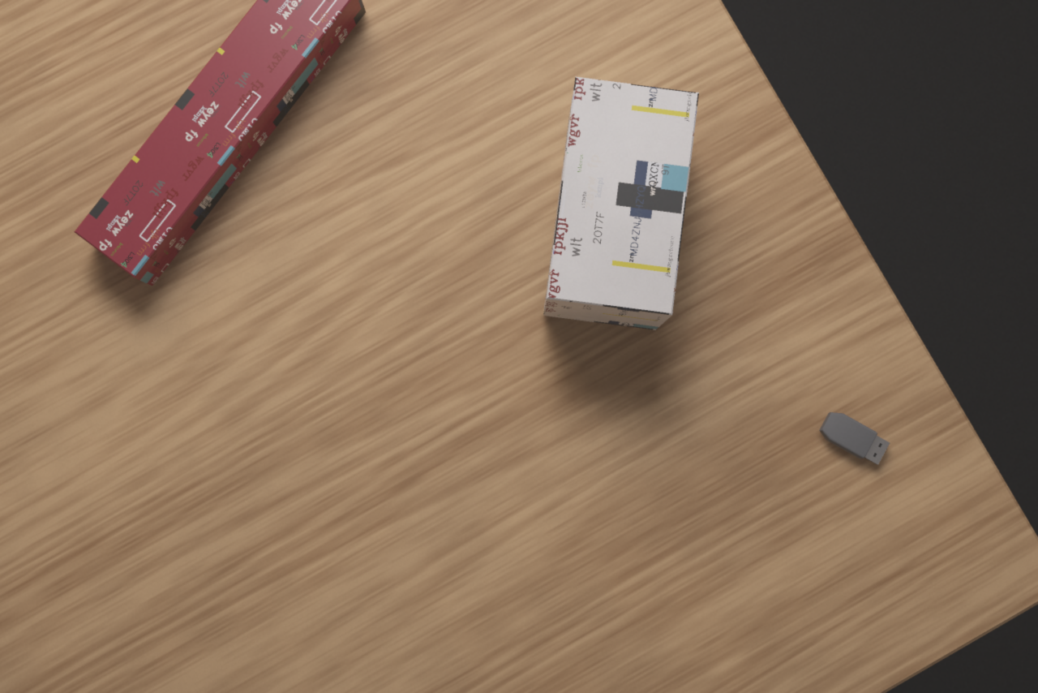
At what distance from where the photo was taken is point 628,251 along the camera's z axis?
0.619 m

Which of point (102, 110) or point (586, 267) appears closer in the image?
point (586, 267)

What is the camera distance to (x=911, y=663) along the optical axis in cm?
67.7

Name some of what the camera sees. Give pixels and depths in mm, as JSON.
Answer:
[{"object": "plug", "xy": [853, 437], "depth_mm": 678}]

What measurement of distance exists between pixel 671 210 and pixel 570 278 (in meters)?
0.062

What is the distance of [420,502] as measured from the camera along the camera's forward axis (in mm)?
684

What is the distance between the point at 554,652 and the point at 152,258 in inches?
12.16

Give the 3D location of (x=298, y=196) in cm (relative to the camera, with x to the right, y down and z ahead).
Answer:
(-12.7, -8.6, 69.9)

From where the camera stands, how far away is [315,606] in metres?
0.679

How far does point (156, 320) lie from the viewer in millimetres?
693

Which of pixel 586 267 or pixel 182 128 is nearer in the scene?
pixel 586 267

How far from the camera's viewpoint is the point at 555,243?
620 millimetres

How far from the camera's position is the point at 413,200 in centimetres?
69.9

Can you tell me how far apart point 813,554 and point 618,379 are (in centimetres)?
14.6

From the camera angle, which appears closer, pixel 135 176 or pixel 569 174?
pixel 569 174

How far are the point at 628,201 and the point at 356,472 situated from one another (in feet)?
0.708

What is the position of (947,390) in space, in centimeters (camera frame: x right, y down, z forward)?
(24.2, 2.5, 69.0)

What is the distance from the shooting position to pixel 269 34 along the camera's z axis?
67.1 cm
